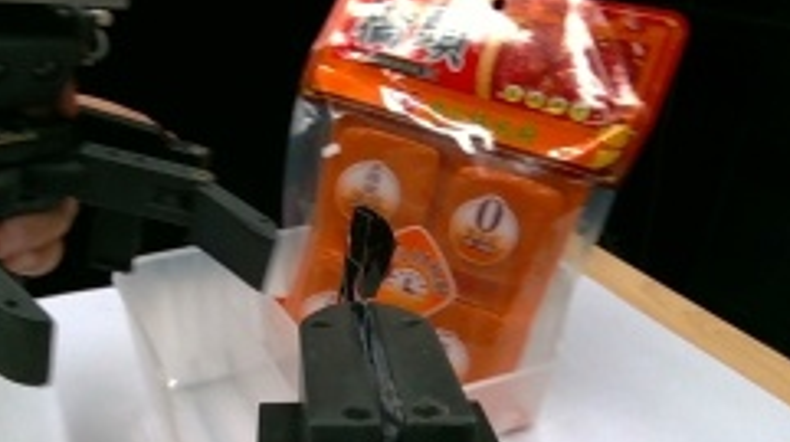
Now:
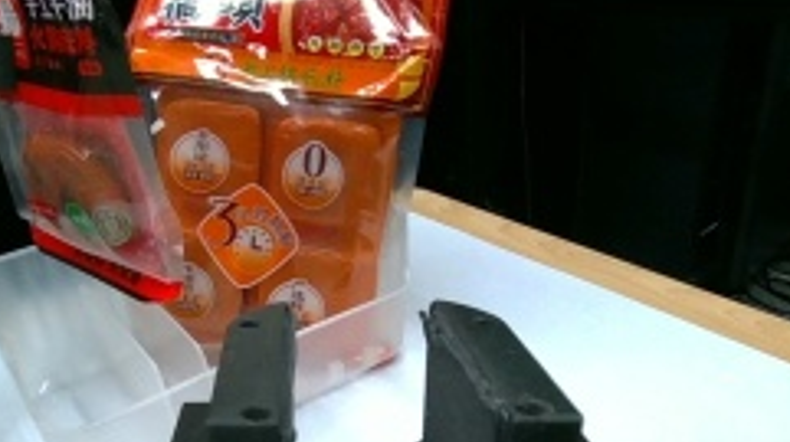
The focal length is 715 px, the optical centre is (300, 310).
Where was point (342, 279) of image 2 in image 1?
[491, 338]
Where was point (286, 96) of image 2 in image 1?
[472, 144]
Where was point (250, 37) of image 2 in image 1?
[445, 75]
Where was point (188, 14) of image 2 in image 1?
[383, 39]
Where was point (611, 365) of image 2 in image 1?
out of view
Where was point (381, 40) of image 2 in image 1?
[587, 103]
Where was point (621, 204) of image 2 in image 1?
[747, 252]
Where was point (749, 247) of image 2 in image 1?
out of view
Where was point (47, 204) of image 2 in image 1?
hidden
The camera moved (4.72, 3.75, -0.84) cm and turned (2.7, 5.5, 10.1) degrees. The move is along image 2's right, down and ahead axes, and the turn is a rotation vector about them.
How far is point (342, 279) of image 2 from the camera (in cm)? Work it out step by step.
In image 1: (491, 338)
Lens distortion: small
With the camera's turn undone = (491, 338) rotated by (-2.7, -5.5, -10.1) degrees = (425, 343)
Parallax in x = 425 - 342 = 83 px
Pixels from centre = 425 - 300 = 125 px
Depth = (focal length * move right - pixels from centre * move ahead) / parallax = (715 * 4.72 - 125 * (-0.84)) / 83 = (3374.8 - (-105)) / 83 = 3479.8 / 83 = 41.9 cm
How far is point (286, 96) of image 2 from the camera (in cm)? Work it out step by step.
In image 1: (472, 144)
Lens distortion: small
With the camera's turn undone = (472, 144) rotated by (-2.7, -5.5, -10.1) degrees = (372, 161)
Parallax in x = 372 - 286 = 86 px
Pixels from centre = 372 - 300 = 72 px
Depth = (focal length * move right - pixels from centre * move ahead) / parallax = (715 * 4.72 - 72 * (-0.84)) / 86 = (3374.8 - (-60.48)) / 86 = 3435.28 / 86 = 39.9 cm
